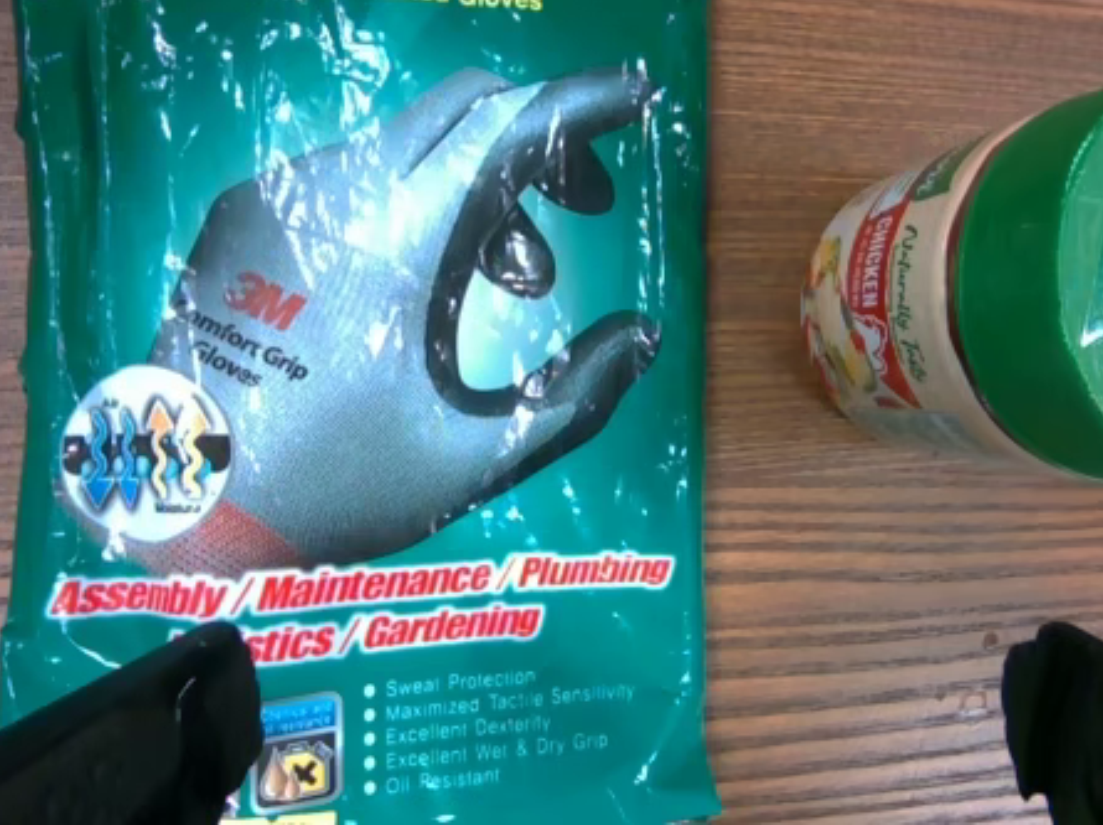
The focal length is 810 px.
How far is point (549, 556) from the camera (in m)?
0.163
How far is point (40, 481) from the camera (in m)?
0.143
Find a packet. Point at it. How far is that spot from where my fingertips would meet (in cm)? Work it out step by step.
Where the fingertips would meet: at (636, 665), depth ≈ 9.5 cm
Packet: at (363, 127), depth ≈ 15.3 cm
Forward = object depth - fingertip depth = 15.3 - 9.5 = 5.8 cm
Right of the fingertips ≈ -5.3 cm
Down from the fingertips ≈ -8.2 cm
Total distance = √(forward² + right² + down²) = √(5.8² + (-5.3)² + (-8.2)²) = 11.4 cm
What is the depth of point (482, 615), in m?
0.160
